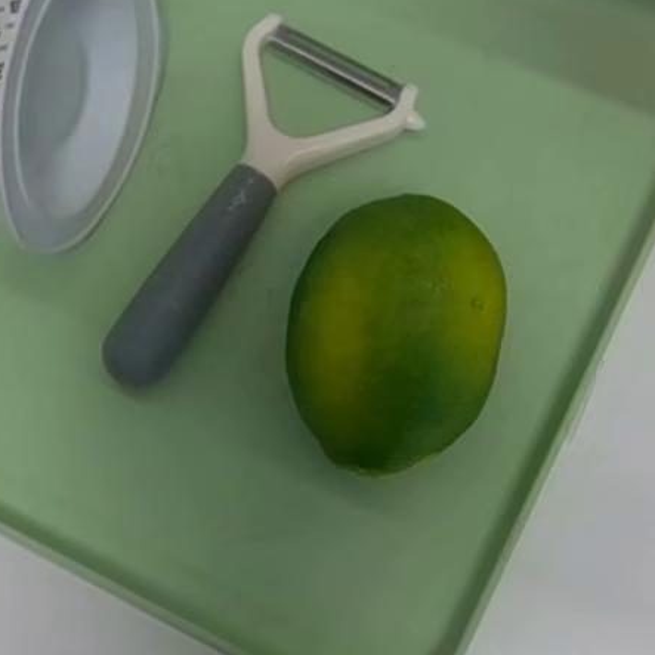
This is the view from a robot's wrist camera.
> How much jaw opening does the green fruit require (inches)? Use a full sentence.
The breadth of the green fruit is about 2.4 inches.
> what is distance of the green fruit to the camera
[inches] Use a full sentence.
The green fruit is at a depth of 10.4 inches.
